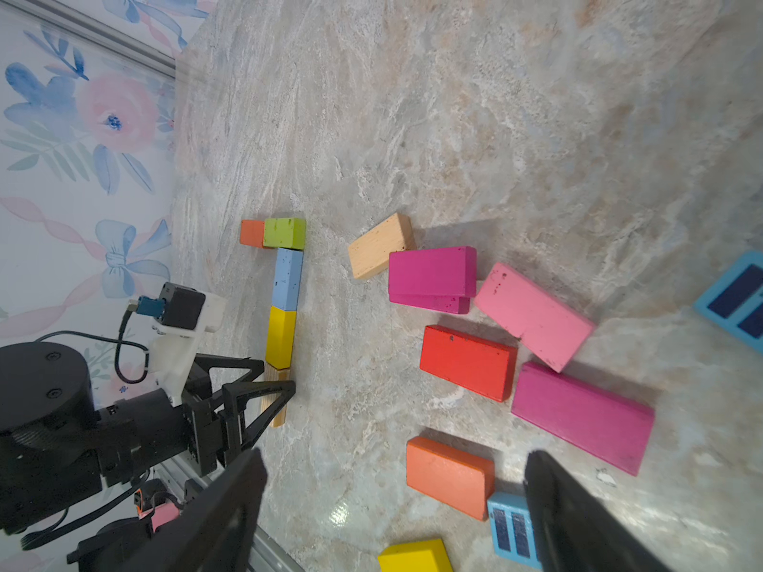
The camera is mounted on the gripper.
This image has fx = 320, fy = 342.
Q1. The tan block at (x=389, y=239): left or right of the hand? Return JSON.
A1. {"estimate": "left"}

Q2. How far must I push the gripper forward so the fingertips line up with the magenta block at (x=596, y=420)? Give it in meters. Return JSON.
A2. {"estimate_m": 0.053}

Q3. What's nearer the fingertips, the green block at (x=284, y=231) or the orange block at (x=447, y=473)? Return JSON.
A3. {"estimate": "orange block"}

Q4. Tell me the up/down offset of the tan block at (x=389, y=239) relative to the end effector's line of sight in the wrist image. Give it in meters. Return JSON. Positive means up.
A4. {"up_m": 0.007}

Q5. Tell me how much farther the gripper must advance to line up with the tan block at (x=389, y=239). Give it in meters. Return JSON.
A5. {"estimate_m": 0.176}

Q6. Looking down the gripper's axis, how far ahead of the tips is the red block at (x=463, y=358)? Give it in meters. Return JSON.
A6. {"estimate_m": 0.103}

